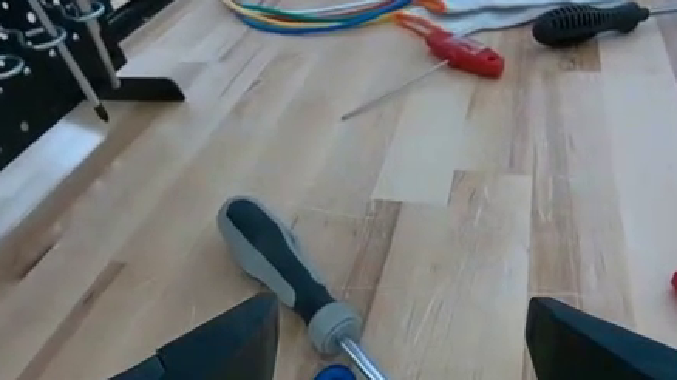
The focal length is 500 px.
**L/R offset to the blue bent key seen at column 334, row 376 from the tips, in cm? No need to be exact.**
left by 2 cm

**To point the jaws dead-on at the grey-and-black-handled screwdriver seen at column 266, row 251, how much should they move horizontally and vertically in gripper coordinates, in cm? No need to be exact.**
left by 6 cm and down by 3 cm

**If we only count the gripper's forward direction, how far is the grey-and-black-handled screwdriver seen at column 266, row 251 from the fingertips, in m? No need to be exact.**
0.13 m

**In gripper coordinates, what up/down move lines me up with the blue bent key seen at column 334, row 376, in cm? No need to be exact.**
down by 7 cm

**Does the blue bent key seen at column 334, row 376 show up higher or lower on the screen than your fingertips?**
lower

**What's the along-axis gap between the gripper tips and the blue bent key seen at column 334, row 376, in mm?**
83 mm

